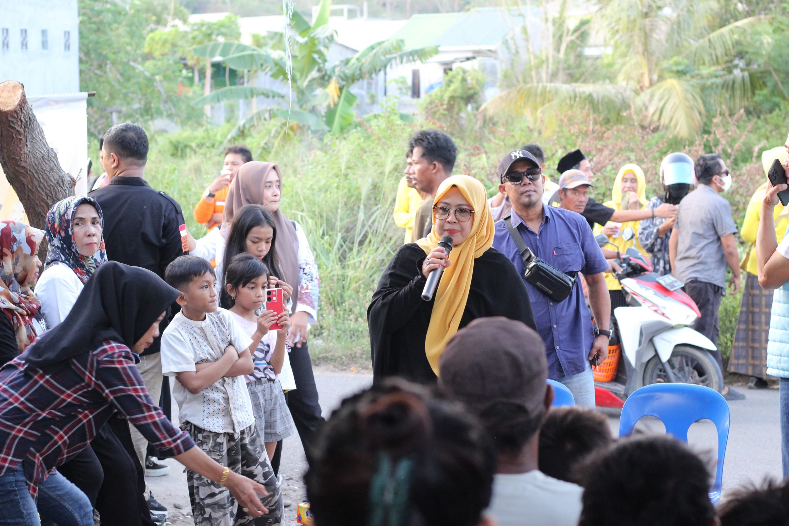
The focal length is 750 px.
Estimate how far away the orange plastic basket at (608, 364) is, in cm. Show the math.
Endpoints: (609, 345), (602, 382)
Physical size ≈ 31.6 cm
Size in the image = sqrt((609 - 602)^2 + (382 - 345)^2) = 38 px
Distance = focal length * physical size / size in the image = 750 * 31.6 / 38 = 623.7 cm
